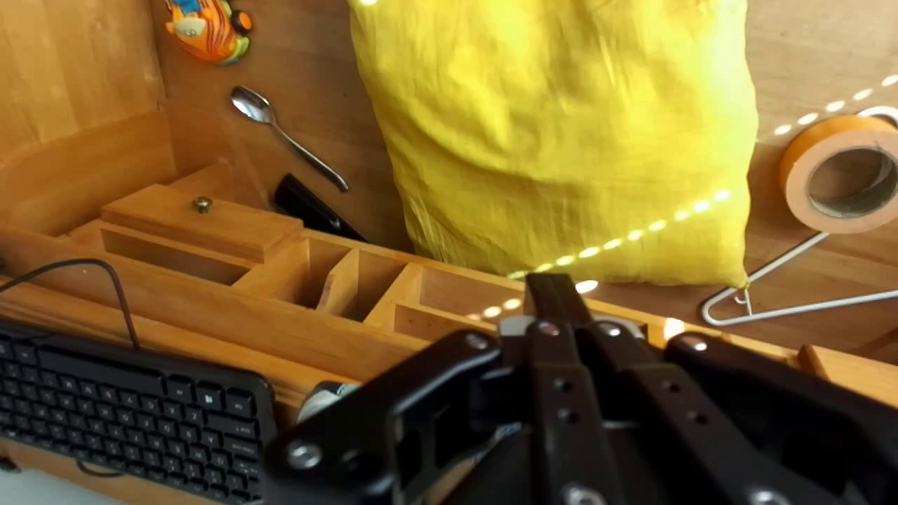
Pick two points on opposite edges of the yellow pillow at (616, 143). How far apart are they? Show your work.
Physical span ≈ 39.8 cm
Edge pixels: (386, 143), (753, 143)
Apparent span = 753 - 386 = 367 px
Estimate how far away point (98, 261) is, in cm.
35.8
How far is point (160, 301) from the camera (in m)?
0.420
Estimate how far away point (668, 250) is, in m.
0.569
